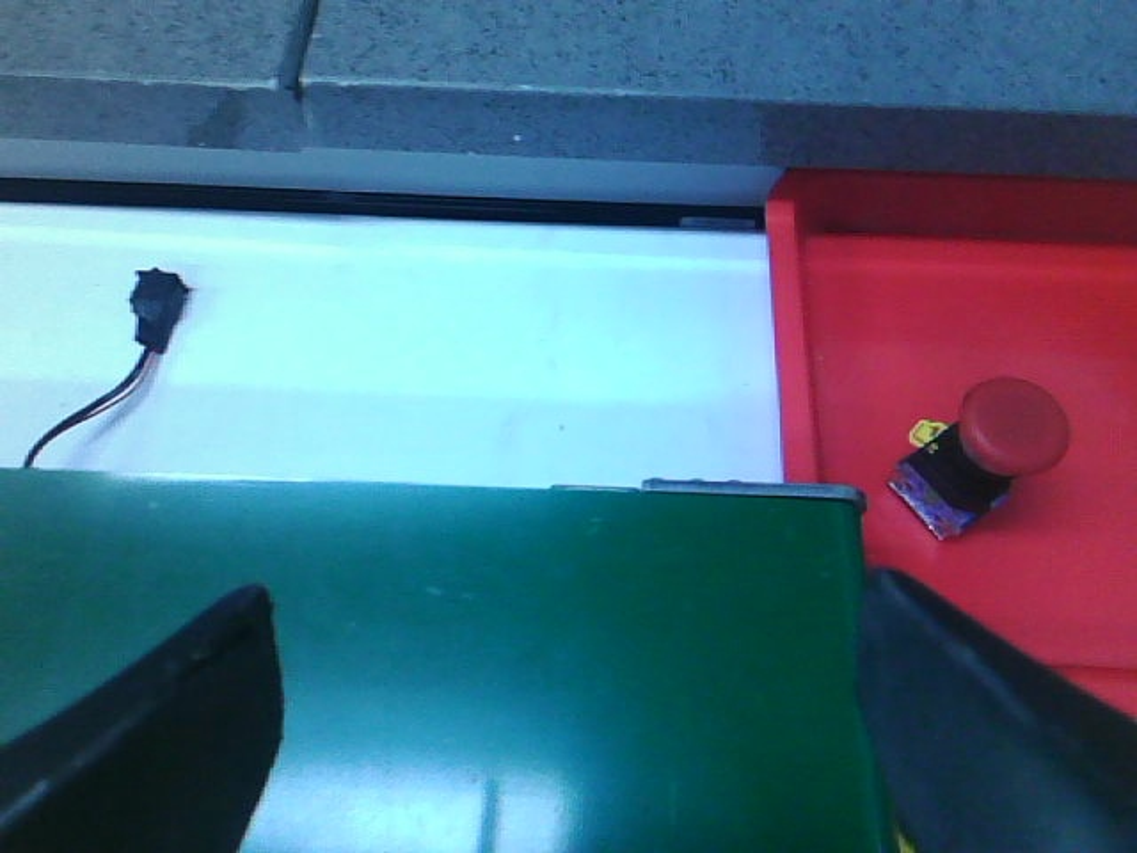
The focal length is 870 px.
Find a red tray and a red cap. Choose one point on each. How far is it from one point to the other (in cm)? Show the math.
Red tray: at (926, 285), depth ~ 43.4 cm
Red cap: at (1013, 425), depth ~ 30.9 cm
Gap in the image plane ~ 7.0 cm
Depth gap = 43.4 - 30.9 = 12.5 cm
Straight-line distance = sqrt(gap in the image plane**2 + depth gap**2) = sqrt(7.0**2 + 12.5**2) = 14.3 cm
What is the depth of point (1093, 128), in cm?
36.9
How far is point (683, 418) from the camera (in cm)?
40.1
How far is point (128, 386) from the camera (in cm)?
40.6
